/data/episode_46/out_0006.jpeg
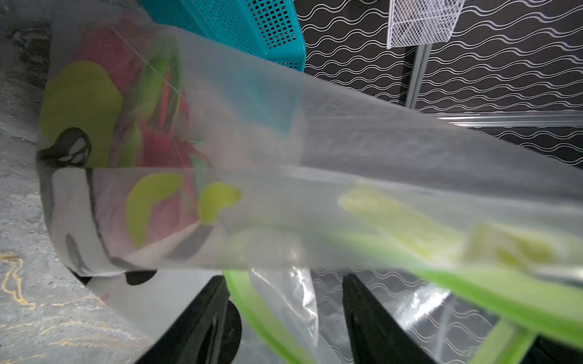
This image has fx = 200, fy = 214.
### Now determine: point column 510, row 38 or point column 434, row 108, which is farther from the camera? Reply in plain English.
I'd go with point column 434, row 108.

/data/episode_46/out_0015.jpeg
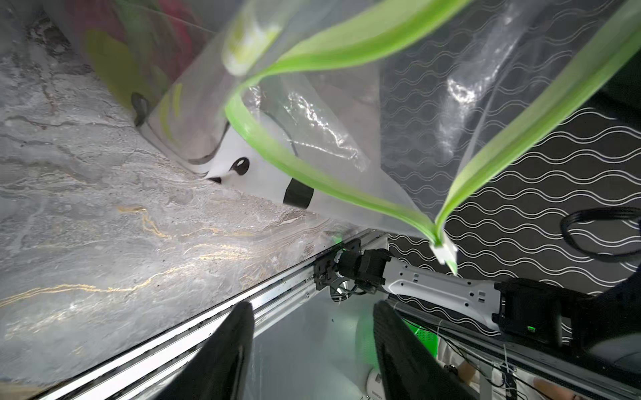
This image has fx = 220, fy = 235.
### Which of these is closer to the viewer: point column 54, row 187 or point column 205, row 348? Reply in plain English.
Point column 205, row 348 is closer.

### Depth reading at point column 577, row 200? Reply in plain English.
Close to 509 mm.

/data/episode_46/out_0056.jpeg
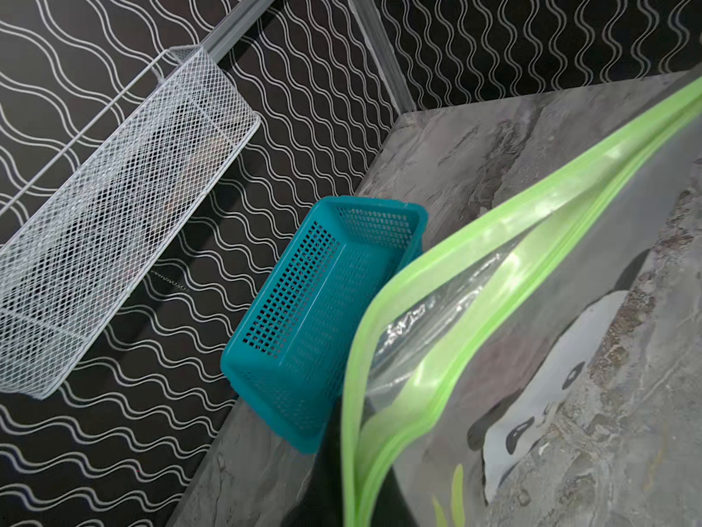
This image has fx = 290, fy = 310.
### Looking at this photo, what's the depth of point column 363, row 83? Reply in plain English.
Somewhere near 748 mm.

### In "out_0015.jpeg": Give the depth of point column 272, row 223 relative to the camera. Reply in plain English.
Roughly 438 mm.

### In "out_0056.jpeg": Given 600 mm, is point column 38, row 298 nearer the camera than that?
yes

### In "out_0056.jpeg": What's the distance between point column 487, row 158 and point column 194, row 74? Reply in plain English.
That's roughly 512 mm.

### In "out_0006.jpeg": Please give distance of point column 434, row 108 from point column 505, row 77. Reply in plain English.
It's about 190 mm.

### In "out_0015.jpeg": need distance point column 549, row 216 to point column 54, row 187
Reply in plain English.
roughly 902 mm

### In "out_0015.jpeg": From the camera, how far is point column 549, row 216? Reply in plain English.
Maybe 546 mm.

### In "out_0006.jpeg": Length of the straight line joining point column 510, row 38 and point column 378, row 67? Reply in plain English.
Roughly 299 mm.

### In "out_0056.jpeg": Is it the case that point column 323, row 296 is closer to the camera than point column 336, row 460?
no

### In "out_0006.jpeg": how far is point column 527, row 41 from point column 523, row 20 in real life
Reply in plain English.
65 mm

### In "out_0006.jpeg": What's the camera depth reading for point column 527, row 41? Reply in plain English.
I'd say 493 mm.

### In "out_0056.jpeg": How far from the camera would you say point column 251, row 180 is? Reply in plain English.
It's 579 mm away.

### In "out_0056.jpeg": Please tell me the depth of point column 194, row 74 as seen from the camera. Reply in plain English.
Looks like 352 mm.

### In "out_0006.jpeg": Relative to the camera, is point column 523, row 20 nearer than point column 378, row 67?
yes

